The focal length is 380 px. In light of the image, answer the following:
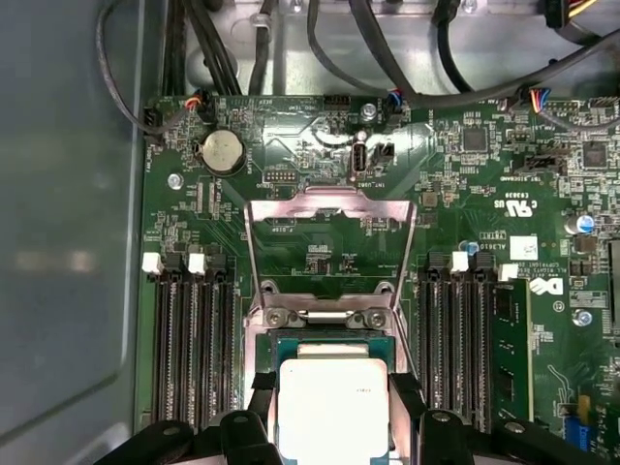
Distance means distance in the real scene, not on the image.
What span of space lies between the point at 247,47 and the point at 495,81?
0.14 meters

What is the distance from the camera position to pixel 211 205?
18.7 cm

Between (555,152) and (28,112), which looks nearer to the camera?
(28,112)

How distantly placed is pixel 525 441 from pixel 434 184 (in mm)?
118

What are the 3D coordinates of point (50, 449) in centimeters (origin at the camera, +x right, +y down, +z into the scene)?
(-8.8, 7.2, 12.8)

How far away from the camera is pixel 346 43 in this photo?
0.21 m

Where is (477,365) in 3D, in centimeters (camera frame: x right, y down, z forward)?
(7.7, 5.9, 17.5)

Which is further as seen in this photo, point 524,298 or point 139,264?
point 139,264

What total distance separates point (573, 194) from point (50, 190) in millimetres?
222

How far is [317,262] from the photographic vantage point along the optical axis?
0.18m

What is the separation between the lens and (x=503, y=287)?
6.55 inches

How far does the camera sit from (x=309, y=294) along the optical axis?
179 millimetres

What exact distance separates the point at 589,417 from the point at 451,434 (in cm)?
11.5

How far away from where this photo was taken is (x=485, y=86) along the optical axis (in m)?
0.20

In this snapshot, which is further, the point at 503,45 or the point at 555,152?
the point at 503,45

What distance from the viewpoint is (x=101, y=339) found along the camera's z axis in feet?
0.52

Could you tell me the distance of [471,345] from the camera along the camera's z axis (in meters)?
0.18

